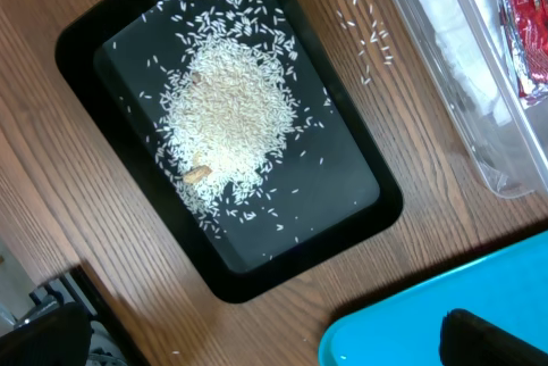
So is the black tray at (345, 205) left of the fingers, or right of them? Going by the photo, right.
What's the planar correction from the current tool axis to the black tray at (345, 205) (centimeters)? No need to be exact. The gripper should go 7 cm right and 9 cm down.
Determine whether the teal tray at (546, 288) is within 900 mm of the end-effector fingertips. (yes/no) yes
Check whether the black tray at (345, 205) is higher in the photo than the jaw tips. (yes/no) Yes.
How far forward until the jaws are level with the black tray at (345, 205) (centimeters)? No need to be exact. Something like 24 cm.
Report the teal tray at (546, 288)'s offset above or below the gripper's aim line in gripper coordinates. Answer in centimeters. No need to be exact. For the arm to point straight at the teal tray at (546, 288), its up/down shift in the end effector's frame is 16 cm down.
